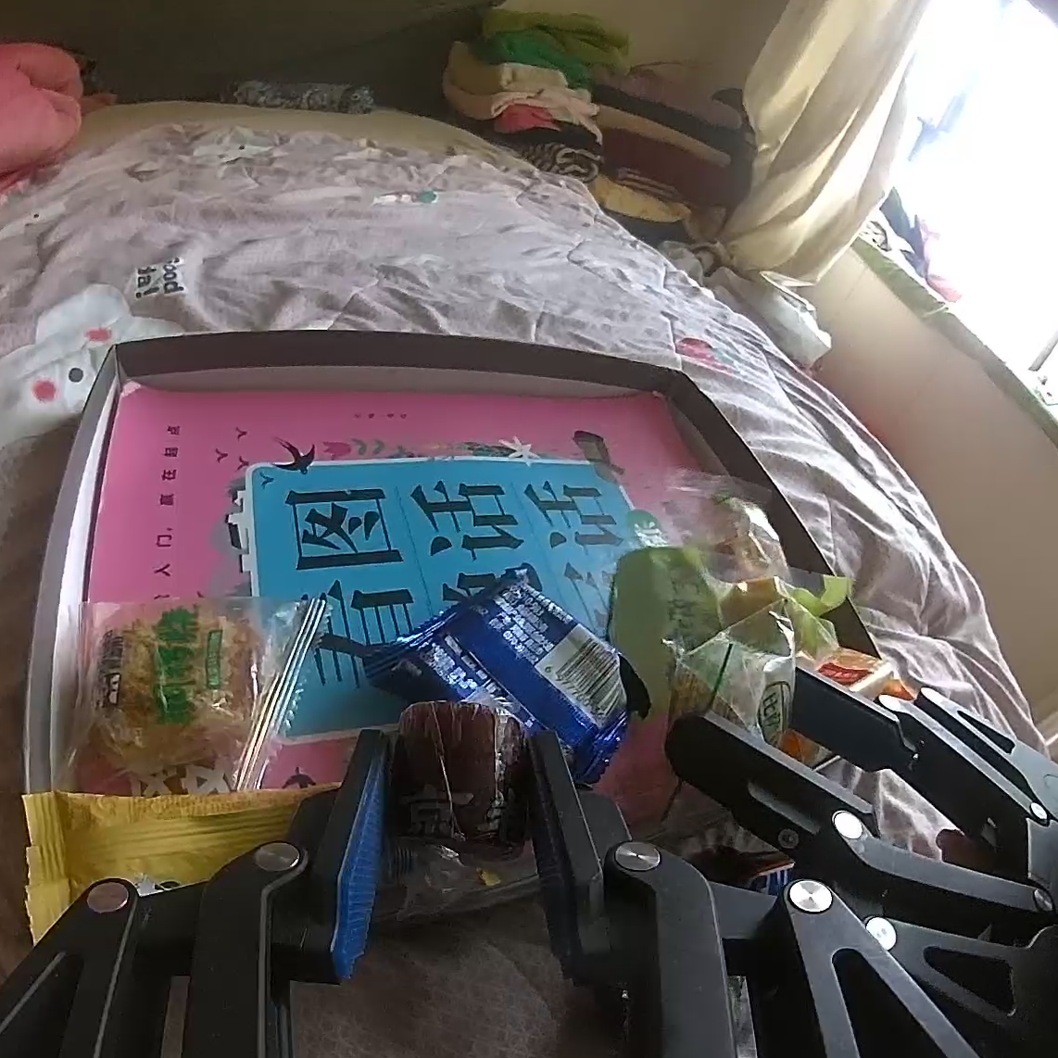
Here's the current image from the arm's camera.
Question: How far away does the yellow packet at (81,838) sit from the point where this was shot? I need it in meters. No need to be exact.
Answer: The camera is separated from the yellow packet at (81,838) by 0.09 meters.

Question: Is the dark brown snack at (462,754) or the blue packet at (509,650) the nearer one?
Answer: The nearer to the camera, of the dark brown snack at (462,754) and the blue packet at (509,650), is the dark brown snack.

